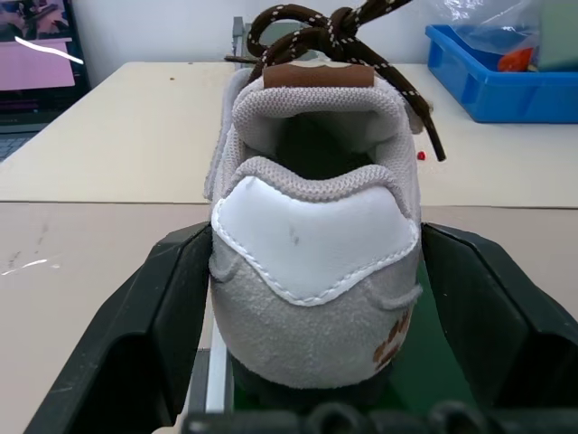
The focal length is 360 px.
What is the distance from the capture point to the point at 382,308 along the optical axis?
83 millimetres

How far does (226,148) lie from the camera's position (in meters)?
0.095

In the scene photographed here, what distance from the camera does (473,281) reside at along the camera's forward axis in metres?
0.075

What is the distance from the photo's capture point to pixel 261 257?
83 millimetres

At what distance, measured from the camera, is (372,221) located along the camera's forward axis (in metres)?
0.080

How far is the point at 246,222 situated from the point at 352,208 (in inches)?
0.98

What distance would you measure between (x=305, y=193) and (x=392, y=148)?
29 millimetres

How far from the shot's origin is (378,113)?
0.085 metres

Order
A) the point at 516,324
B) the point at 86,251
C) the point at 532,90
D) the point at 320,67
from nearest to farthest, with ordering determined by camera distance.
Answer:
the point at 516,324 → the point at 320,67 → the point at 86,251 → the point at 532,90

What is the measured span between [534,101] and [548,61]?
0.066m

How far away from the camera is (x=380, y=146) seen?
92mm

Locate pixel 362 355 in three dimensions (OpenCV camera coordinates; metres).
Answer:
(0.018, 0.034, 0.087)

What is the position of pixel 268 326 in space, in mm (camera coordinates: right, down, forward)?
(-5, 26, 85)

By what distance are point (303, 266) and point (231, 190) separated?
27mm

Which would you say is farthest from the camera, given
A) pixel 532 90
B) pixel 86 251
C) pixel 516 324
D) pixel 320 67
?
pixel 532 90

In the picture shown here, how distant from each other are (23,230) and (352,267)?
0.915 ft

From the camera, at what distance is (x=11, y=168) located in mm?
329

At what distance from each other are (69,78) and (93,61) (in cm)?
6.2

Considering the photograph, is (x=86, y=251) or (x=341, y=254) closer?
(x=341, y=254)

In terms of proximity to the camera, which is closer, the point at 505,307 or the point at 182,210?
the point at 505,307

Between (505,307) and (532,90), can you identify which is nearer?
(505,307)

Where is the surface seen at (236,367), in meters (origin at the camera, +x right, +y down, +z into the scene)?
(-0.016, 0.045, 0.106)

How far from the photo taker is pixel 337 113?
9.2 centimetres
